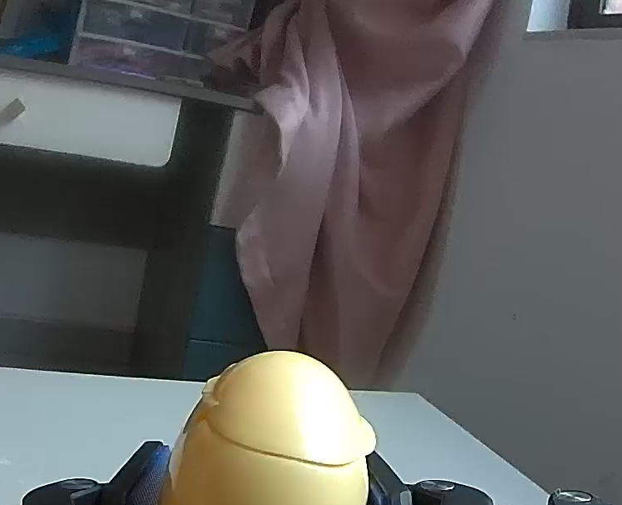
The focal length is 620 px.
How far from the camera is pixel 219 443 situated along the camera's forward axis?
9.8 cm

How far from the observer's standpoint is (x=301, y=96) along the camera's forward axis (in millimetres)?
1125

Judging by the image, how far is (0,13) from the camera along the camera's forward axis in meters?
1.268

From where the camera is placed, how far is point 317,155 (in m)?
1.117

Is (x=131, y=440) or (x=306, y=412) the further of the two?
(x=131, y=440)

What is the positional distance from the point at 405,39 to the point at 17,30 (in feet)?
3.098

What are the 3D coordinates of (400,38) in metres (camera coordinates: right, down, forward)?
(0.171, -0.403, 1.122)

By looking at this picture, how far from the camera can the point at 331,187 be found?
3.766ft

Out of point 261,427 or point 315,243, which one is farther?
point 315,243

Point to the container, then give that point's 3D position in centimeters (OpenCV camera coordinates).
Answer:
(265, 473), at (-0.7, 3.5, 9.5)

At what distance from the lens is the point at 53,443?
294 mm

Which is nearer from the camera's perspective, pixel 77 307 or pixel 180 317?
pixel 180 317

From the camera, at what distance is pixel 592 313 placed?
32.80 inches

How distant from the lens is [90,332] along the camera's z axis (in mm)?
1628

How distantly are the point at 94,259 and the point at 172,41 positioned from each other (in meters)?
0.628

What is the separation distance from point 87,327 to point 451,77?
1136mm

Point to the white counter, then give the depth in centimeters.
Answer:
(7,415), 30.8 centimeters

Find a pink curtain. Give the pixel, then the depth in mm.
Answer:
[398, 47], 1128 mm

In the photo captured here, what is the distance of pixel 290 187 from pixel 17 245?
33.12 inches

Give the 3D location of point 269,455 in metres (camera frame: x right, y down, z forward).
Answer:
(-0.006, 0.032, 0.096)
